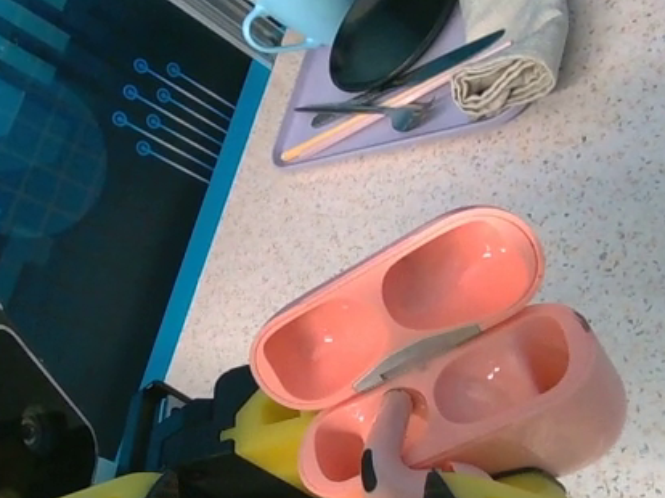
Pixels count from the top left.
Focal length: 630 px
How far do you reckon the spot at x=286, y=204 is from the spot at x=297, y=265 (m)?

Straight line: 0.08 m.

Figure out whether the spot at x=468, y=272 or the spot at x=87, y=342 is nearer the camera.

That's the spot at x=468, y=272.

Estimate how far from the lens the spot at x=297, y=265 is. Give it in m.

0.58 m from the camera.

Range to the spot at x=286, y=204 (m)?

The spot at x=286, y=204 sits about 0.63 m away.

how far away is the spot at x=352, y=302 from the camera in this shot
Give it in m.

Roughly 0.12 m.

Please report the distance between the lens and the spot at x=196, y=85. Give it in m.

It's about 0.81 m away.

